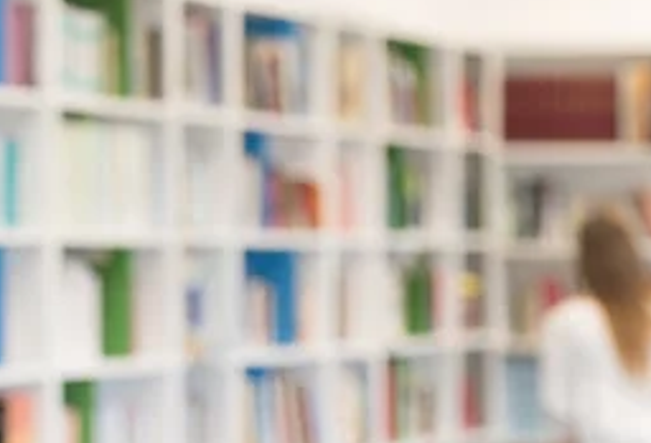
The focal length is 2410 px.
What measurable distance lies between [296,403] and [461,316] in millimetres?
1613

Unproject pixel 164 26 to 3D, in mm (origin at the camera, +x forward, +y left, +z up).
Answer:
(7589, 508, 613)

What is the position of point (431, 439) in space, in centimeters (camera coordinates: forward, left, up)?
(970, -42, -87)

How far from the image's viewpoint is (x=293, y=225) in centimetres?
864

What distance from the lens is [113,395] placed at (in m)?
7.51

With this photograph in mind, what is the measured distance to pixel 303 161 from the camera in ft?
28.8

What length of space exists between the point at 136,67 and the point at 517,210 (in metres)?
3.15

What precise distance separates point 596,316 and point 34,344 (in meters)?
1.79

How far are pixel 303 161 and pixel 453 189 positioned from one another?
123 centimetres

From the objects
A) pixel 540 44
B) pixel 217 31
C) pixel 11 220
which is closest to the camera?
pixel 11 220

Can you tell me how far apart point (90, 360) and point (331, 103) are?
1.97 meters

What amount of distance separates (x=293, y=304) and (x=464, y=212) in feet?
5.30

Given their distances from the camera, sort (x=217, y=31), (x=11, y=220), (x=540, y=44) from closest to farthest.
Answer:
1. (x=11, y=220)
2. (x=217, y=31)
3. (x=540, y=44)

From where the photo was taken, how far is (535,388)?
1028 cm

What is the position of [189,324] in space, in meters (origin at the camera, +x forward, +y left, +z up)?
(7.94, 0.45, -0.34)

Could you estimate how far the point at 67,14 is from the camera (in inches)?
280

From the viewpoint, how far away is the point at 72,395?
724 centimetres

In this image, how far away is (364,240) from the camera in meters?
9.04

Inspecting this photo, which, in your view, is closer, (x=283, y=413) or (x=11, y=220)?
(x=11, y=220)

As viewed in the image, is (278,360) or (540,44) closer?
(278,360)

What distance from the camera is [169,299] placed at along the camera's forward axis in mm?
7594

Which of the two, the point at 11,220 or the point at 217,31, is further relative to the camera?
the point at 217,31

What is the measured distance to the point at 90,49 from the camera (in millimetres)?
7240
